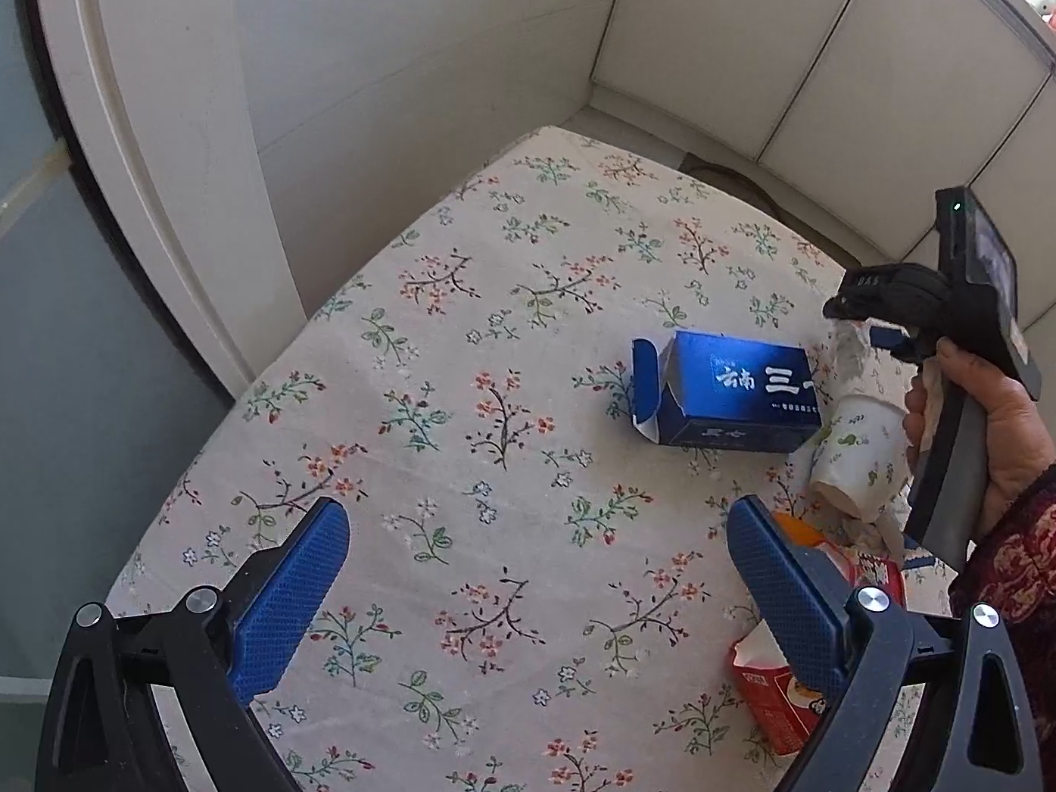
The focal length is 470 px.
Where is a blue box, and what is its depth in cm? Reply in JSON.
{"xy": [727, 393], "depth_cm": 25.9}
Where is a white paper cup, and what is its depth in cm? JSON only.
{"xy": [858, 472], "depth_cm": 24.7}
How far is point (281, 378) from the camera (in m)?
0.249
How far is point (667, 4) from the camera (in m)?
0.656
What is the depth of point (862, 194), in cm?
74.7
